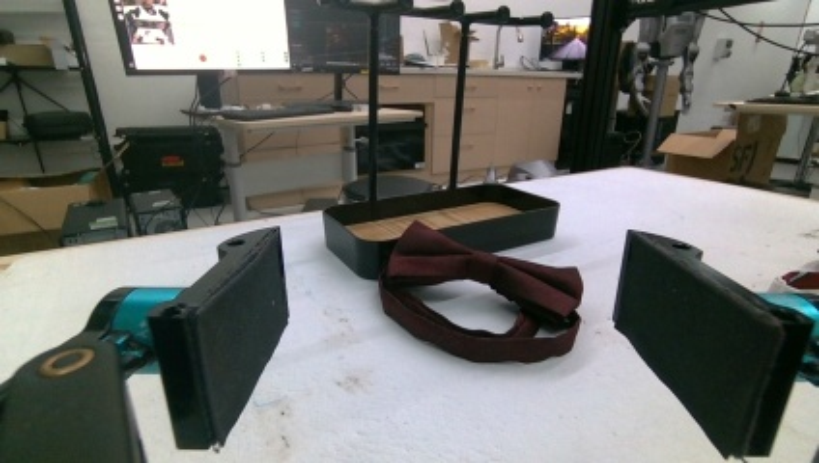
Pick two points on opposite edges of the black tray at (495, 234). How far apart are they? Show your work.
Physical size ≈ 20.0 cm
Opposite edges: (328, 246), (557, 212)
Size in pixels = √((557 − 328)² + (246 − 212)²) = 232 px
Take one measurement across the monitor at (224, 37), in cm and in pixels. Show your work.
Physical size ≈ 57.8 cm
Opposite edges: (118, 37), (286, 37)
Size in pixels = 286 − 118 = 168 px
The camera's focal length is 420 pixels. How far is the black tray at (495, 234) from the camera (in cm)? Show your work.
Depth = focal length × physical size ÷ size in pixels = 420 × 20.0 ÷ 232 = 36.2 cm
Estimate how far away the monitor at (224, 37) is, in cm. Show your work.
Depth = focal length × physical size ÷ size in pixels = 420 × 57.8 ÷ 168 = 144.5 cm
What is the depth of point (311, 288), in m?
0.29
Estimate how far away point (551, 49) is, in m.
3.20
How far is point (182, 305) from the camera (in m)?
0.06
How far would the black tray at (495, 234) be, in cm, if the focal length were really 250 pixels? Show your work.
Depth = focal length × physical size ÷ size in pixels = 250 × 20.0 ÷ 232 = 21.6 cm
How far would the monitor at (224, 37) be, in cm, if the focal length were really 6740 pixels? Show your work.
Depth = focal length × physical size ÷ size in pixels = 6740 × 57.8 ÷ 168 = 2318.9 cm
